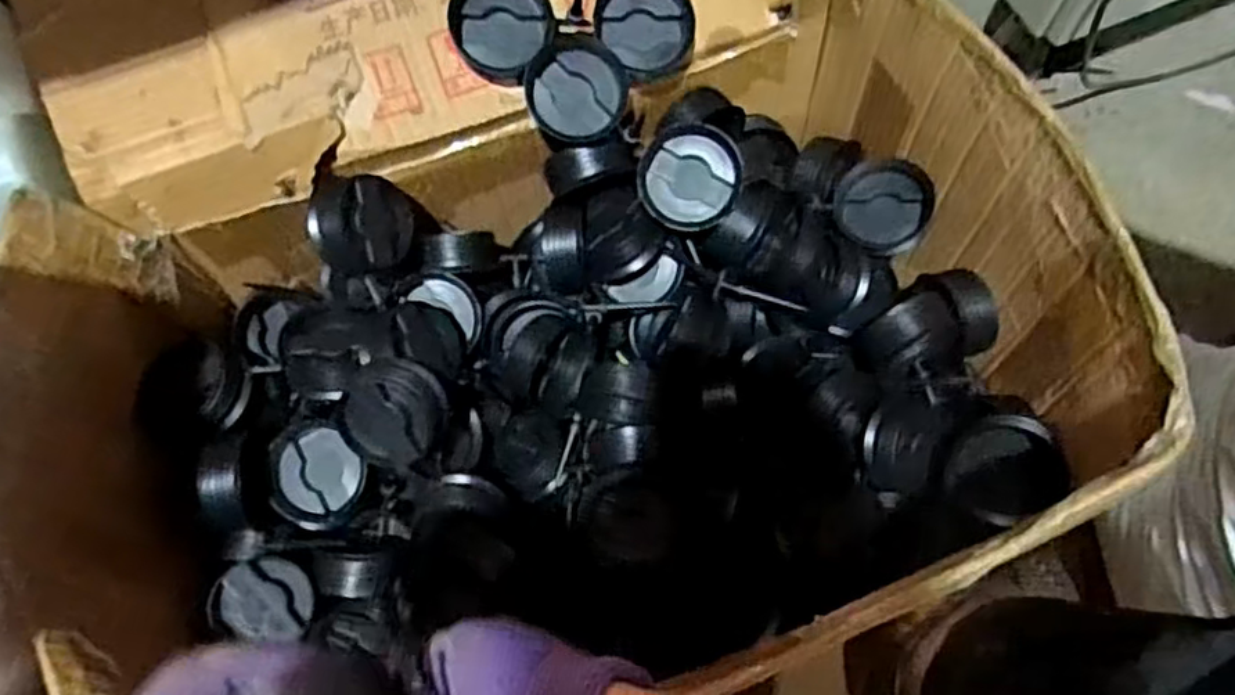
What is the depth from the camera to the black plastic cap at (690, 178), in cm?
64.8
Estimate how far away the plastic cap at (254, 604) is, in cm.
61.1
